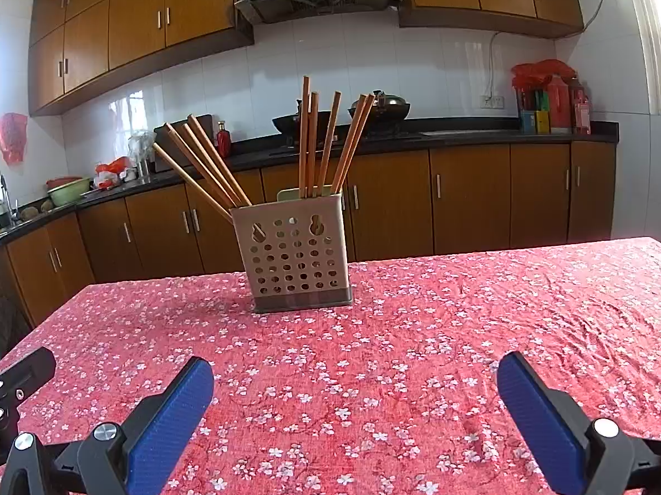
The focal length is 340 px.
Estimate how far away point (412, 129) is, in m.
1.939
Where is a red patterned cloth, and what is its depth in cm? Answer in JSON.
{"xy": [357, 470], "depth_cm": 20.7}
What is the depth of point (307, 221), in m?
0.388
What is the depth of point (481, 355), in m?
0.309
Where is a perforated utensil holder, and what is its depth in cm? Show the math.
Position in the image: (293, 248)
Opposite edges: (243, 261), (345, 249)
Size in pixels = √((345 - 243)² + (261 - 249)²) = 103 px
Physical size ≈ 12.6 cm
Depth = focal length × physical size / size in pixels = 340 × 12.6 / 103 = 41.6 cm
